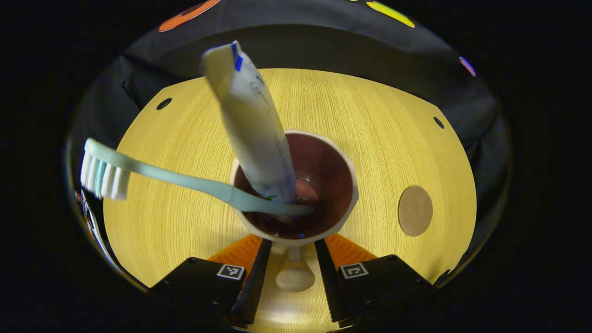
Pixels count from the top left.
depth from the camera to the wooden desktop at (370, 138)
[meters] 0.221
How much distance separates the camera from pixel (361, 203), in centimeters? 17.5
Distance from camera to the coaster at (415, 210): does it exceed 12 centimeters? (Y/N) Y
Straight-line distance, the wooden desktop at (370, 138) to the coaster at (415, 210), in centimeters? 15.9
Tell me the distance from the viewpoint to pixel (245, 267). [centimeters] 7.7
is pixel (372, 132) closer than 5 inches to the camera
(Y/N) N
